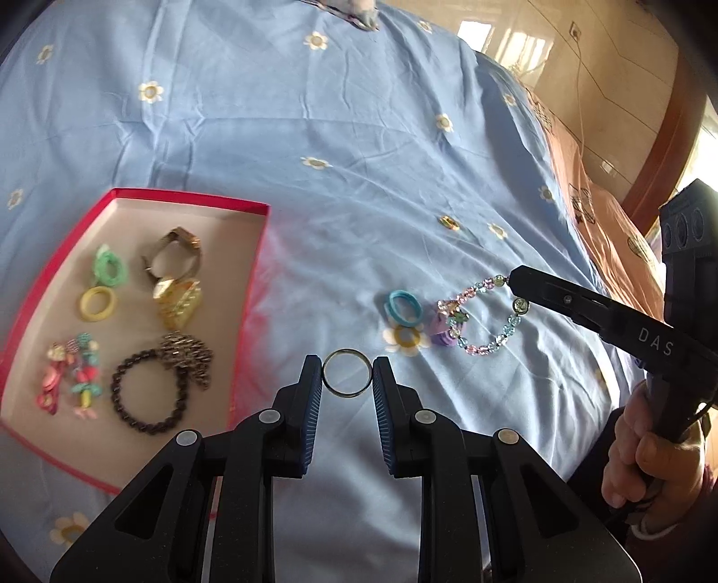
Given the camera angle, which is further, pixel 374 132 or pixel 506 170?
pixel 506 170

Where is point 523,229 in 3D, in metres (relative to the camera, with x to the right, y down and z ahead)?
(0.399, -0.147, 0.520)

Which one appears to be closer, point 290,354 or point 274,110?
point 290,354

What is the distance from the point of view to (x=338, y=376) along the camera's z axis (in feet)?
0.637

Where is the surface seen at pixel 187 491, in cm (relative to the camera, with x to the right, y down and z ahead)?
(-3.9, 4.8, 4.6)

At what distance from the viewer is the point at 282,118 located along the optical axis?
405 mm

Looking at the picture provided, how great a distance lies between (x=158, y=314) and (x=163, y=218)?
5.24 inches

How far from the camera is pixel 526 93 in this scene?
564 mm

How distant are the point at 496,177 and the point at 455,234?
0.344m

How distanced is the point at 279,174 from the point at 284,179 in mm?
14

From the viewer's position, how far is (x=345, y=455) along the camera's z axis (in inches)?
6.08

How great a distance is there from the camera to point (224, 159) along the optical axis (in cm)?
35.0

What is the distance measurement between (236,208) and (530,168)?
0.682 meters

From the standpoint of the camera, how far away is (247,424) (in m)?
0.073

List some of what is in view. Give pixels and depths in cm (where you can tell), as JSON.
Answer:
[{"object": "pastel bead bracelet", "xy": [488, 314]}, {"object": "gold ring", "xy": [348, 379]}, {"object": "bedsheet", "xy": [313, 134], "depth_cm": 42.2}, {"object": "red tray", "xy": [251, 287]}]

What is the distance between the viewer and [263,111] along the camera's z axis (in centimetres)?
39.0

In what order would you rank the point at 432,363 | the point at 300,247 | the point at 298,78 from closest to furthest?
the point at 432,363
the point at 300,247
the point at 298,78

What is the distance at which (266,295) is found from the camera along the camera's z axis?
0.232 metres
